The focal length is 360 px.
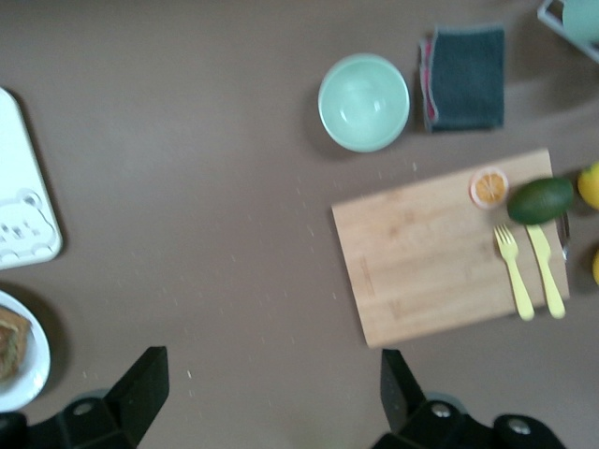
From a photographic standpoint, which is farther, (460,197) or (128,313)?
(128,313)

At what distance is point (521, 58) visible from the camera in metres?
0.515

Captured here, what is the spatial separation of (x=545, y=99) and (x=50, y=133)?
73.9 centimetres

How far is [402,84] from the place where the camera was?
1.544ft

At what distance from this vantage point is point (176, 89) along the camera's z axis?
530 mm

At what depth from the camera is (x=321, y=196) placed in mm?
555

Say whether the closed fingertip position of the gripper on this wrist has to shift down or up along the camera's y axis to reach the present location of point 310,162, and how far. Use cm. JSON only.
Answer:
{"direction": "up", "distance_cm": 15.6}

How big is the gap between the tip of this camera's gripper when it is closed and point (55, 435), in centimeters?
8.7

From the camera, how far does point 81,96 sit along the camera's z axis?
0.534 m

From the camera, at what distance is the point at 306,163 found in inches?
21.53

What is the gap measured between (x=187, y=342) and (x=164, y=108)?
1.238 ft

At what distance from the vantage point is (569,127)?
530mm

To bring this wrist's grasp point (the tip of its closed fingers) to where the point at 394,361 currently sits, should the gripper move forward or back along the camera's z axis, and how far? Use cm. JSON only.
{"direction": "back", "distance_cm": 3.1}

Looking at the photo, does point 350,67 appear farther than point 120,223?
No

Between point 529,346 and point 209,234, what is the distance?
554 mm

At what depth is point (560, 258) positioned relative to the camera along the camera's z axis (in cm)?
55.3

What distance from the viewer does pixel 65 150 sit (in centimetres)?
54.8

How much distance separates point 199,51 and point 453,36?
1.174 ft

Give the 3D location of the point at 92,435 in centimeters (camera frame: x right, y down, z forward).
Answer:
(-5.5, 5.5, 9.4)

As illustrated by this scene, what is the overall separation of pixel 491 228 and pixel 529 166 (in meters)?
0.105

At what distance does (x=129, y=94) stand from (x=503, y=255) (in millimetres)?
608

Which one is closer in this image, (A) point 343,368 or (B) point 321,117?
(B) point 321,117

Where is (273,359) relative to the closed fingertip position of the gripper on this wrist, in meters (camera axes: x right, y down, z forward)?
(-0.036, 0.165, 0.443)

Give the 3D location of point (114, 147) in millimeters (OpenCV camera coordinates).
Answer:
(-285, -120, 547)

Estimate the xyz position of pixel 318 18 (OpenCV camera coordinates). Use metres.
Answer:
(0.024, -0.295, 0.510)

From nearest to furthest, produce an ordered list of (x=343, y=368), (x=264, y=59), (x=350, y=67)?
(x=350, y=67) < (x=264, y=59) < (x=343, y=368)

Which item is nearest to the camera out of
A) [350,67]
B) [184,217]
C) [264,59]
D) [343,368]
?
[350,67]
